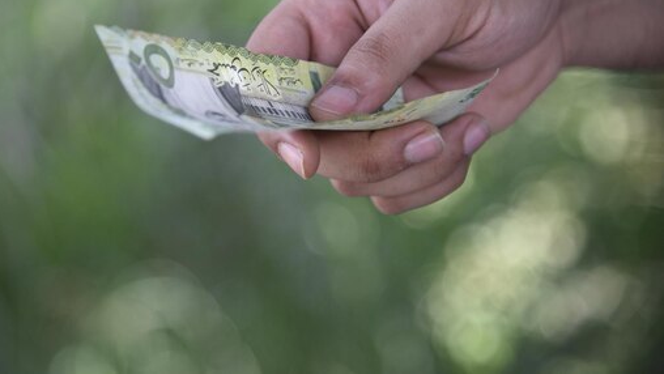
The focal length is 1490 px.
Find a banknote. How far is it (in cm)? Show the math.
Position in the image: (245, 88)
Edge pixels: (115, 68), (456, 115)
Apparent size = √((456 - 115)² + (115 - 68)²) = 344 px
Real size ≈ 13.5 cm
Depth = focal length · real size / apparent size = 1490 · 13.5 / 344 = 58.5 cm
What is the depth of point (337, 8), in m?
0.680
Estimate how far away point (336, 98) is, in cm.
57.7
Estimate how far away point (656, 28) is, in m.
0.743
